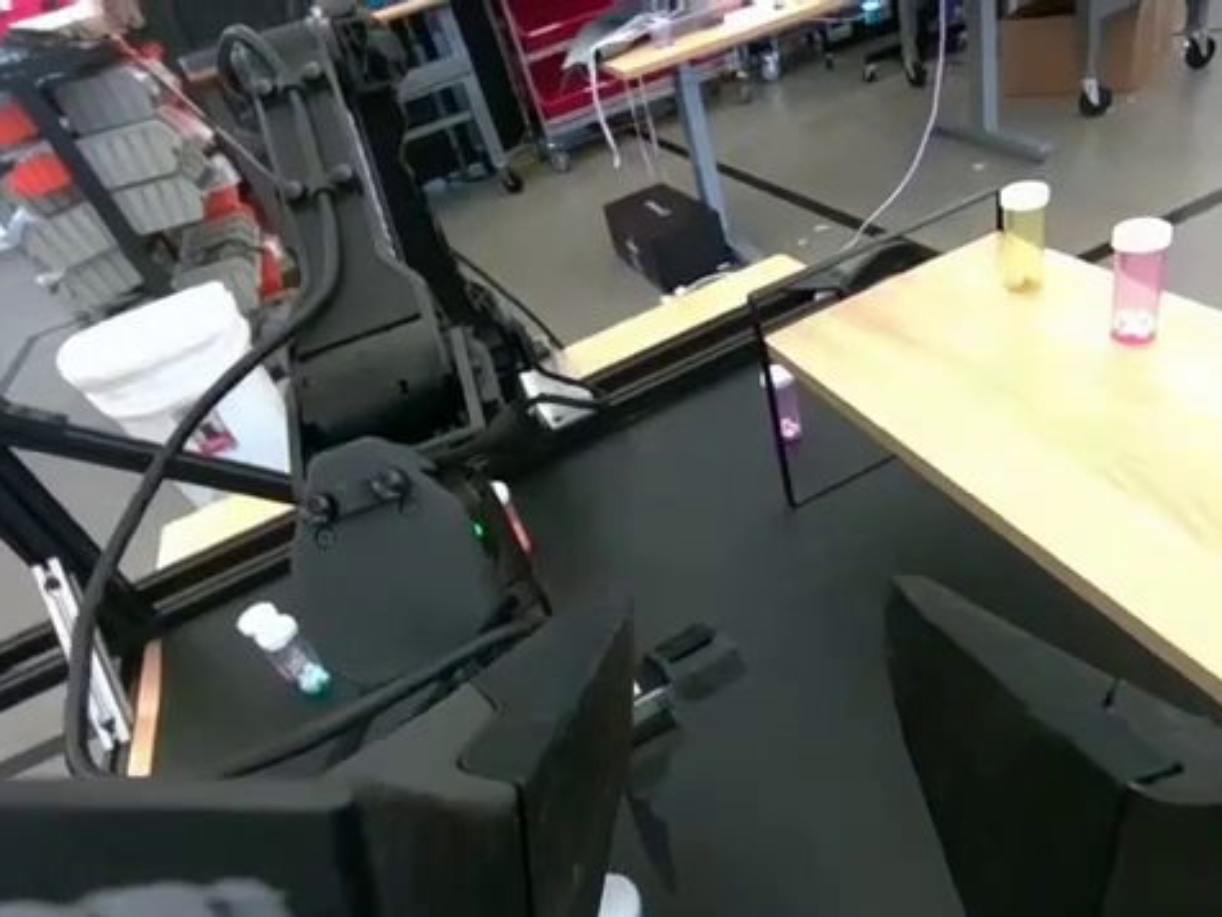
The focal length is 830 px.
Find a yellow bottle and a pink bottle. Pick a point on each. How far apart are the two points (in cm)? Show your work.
Yellow bottle: pixel (1023, 235), depth ≈ 50.0 cm
Pink bottle: pixel (1138, 278), depth ≈ 42.5 cm
Difference in the image plane ≈ 5.2 cm
Depth difference = 50.0 - 42.5 = 7.5 cm
Distance = √(difference in the image plane² + depth difference²) = √(5.2² + 7.5²) = 9.1 cm
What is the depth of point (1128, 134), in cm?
307.6
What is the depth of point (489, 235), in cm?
378.2
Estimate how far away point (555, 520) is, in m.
0.687
